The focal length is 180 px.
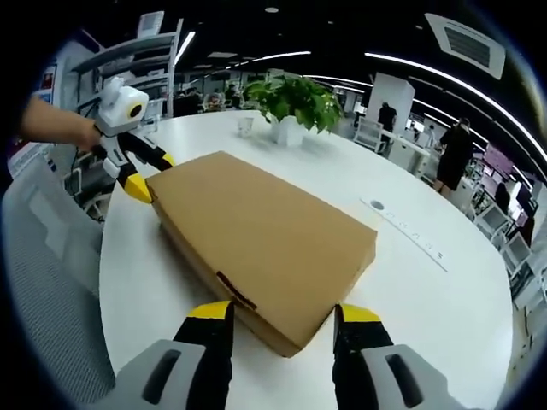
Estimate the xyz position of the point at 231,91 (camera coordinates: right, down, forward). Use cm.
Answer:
(-173.2, -442.4, 497.8)

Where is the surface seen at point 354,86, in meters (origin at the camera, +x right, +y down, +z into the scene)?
(2.434, -4.406, 4.464)

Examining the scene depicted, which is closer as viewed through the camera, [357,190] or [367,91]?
[357,190]

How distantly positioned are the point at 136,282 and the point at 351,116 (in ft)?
20.216

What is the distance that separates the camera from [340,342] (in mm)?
70

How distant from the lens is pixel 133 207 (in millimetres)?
291

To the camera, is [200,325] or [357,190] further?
[357,190]

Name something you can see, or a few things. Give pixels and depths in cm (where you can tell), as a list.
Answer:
- small clear cup [246, 125]
- thin strip [410, 239]: 33.4 cm
- grey chair [47, 282]
- box [265, 231]: 15.2 cm

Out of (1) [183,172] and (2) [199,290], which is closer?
(2) [199,290]

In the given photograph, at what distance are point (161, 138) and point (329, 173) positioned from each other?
77.6 cm

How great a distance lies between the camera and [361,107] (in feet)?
15.076

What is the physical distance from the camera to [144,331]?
0.441ft

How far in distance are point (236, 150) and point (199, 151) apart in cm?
13.0

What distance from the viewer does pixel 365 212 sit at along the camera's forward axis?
38.8cm

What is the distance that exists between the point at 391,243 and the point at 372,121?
3171mm

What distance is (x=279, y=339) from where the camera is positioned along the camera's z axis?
0.098 m

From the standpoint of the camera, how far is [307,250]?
0.140 metres

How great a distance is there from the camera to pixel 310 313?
10.0 centimetres
